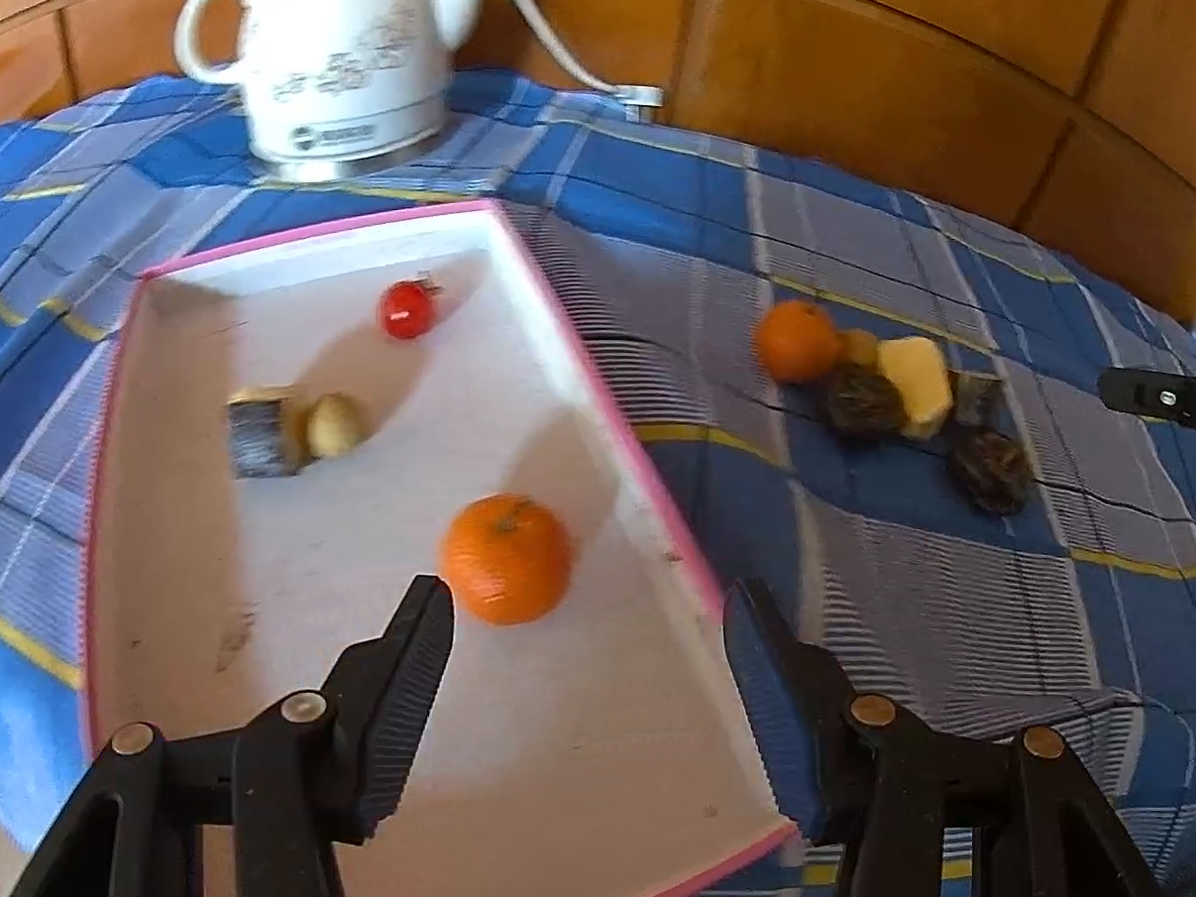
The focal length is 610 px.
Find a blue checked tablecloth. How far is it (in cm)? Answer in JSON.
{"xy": [890, 611], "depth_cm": 20.4}
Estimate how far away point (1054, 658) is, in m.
0.196
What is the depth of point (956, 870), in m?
0.130
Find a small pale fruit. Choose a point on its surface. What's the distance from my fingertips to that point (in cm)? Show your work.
Where the fingertips would meet: pixel (585, 587), depth ≈ 13.1 cm
Small pale fruit: pixel (335, 424), depth ≈ 20.2 cm
Forward = object depth - fingertip depth = 20.2 - 13.1 = 7.1 cm
Right of the fingertips ≈ -8.8 cm
Down from the fingertips ≈ -3.6 cm
Total distance = √(forward² + right² + down²) = √(7.1² + (-8.8)² + (-3.6)²) = 11.9 cm
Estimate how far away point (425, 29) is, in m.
0.321
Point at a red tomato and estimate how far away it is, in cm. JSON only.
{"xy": [406, 310], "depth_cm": 24.6}
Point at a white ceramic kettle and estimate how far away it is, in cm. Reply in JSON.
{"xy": [345, 56], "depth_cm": 29.9}
